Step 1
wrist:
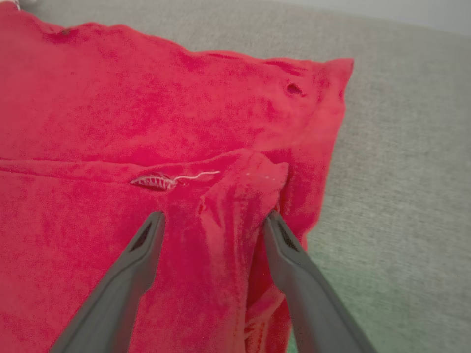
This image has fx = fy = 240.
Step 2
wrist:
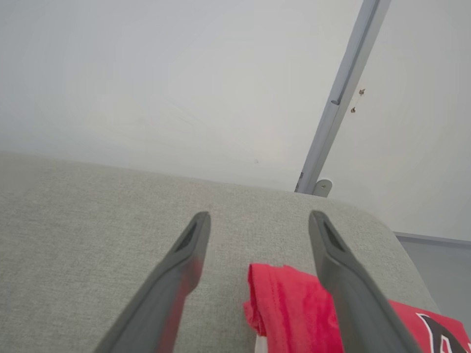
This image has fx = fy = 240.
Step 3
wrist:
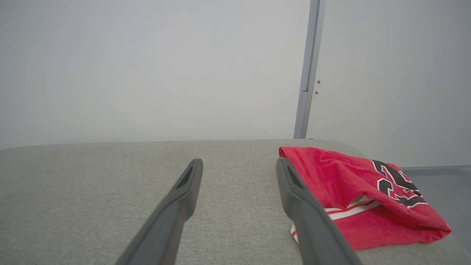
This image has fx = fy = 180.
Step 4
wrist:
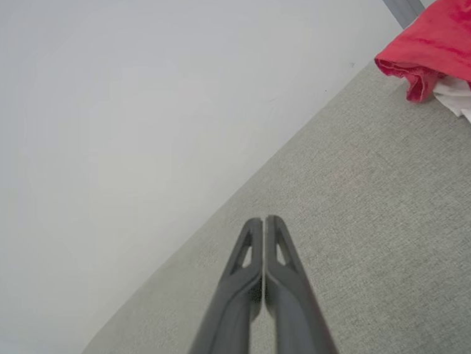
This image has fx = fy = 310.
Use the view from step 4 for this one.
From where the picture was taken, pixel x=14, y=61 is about 47.1 cm away.
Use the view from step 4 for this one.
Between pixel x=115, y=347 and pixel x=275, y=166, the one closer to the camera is pixel x=275, y=166.
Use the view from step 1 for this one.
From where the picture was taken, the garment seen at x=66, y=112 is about 14.8 cm away.
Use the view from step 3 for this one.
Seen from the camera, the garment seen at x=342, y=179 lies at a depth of 26.1 cm.
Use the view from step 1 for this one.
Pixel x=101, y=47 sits 16.7 cm from the camera.
